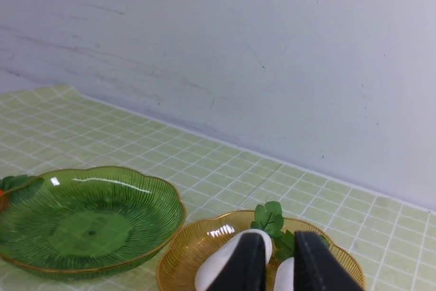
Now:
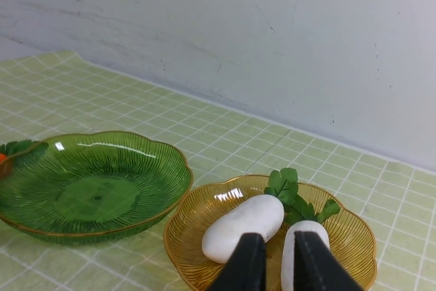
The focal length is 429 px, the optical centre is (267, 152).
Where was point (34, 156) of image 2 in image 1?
[30, 191]
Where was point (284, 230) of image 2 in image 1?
[275, 266]
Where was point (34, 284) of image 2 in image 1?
out of view
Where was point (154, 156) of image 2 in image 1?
[148, 191]
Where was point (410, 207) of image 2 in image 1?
[398, 242]
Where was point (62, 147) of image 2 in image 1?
[58, 182]
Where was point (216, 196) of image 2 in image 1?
[209, 231]
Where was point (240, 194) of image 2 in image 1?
[232, 229]
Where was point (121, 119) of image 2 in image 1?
[115, 153]
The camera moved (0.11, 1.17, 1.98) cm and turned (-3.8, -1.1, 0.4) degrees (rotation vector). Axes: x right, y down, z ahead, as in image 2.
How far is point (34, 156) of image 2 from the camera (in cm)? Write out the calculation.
In image 1: (30, 191)
Lens distortion: small
With the camera's turn undone = (30, 191) rotated by (3.8, 1.1, -0.4) degrees = (42, 164)
Shift in x = 42 - 34 = 8 px, too small to triangulate
Depth by eye ~ 61.3 cm
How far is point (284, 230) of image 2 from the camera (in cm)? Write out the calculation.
In image 1: (275, 266)
Lens distortion: small
With the camera's turn undone = (275, 266) rotated by (3.8, 1.1, -0.4) degrees = (284, 236)
Shift in y = 236 - 230 = 6 px, too small to triangulate
Depth by eye ~ 57.7 cm
